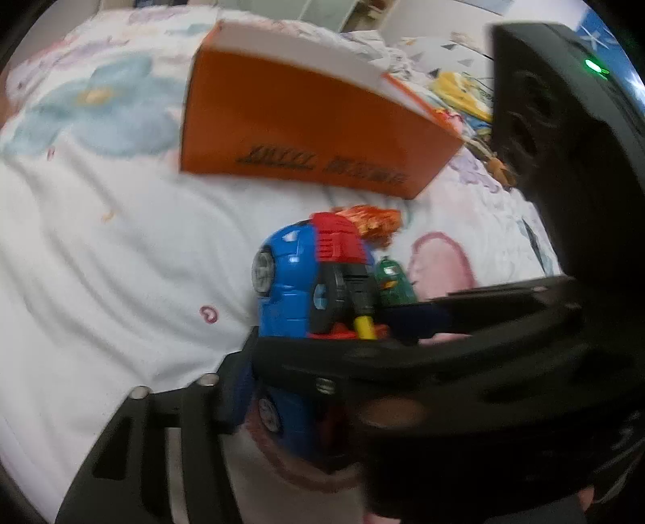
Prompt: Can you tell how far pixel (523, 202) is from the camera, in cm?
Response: 55.6 centimetres

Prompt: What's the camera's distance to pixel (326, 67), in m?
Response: 0.245 metres

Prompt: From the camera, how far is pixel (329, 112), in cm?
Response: 15.0 centimetres

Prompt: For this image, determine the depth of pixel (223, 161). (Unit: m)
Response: 0.165 metres

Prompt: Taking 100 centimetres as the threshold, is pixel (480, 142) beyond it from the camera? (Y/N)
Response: N

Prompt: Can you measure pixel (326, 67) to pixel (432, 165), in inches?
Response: 7.4 inches

